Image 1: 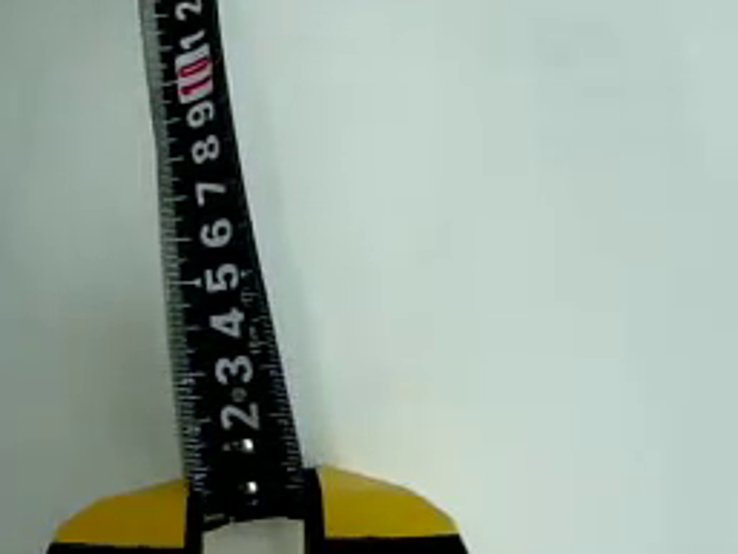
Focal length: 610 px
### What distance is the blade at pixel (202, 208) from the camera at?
5.1 inches

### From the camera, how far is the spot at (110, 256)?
5.4 inches

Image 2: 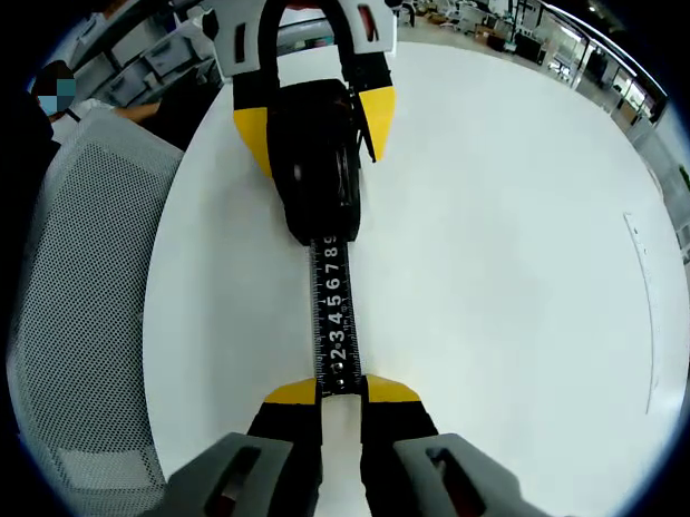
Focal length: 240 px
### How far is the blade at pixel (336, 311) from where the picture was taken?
5.0 inches

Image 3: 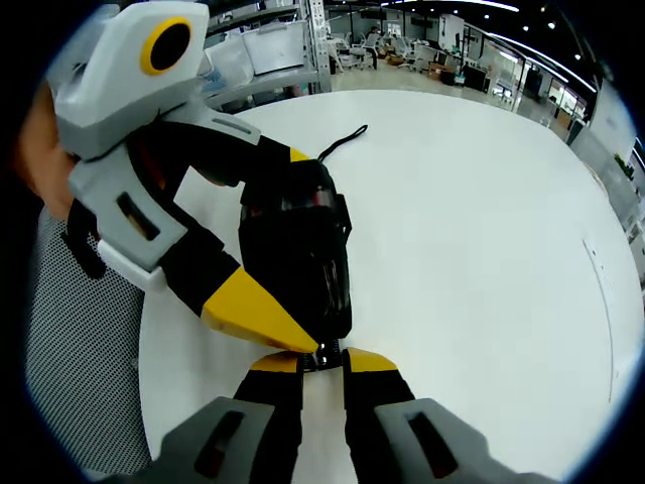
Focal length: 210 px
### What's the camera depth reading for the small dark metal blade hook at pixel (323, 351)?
4.4 inches

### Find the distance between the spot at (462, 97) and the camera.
89.0 inches

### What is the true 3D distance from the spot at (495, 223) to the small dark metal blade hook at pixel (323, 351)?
7.7 inches

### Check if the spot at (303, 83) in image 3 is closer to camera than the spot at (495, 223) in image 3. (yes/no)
No

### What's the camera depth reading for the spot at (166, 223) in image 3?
2.5 inches

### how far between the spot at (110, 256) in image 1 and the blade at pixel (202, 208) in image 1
1.1 inches

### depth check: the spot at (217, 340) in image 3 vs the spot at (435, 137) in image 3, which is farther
The spot at (435, 137) in image 3

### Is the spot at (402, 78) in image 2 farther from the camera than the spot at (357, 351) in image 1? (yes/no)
Yes

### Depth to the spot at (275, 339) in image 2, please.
5.4 inches

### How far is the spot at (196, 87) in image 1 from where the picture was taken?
5.2 inches

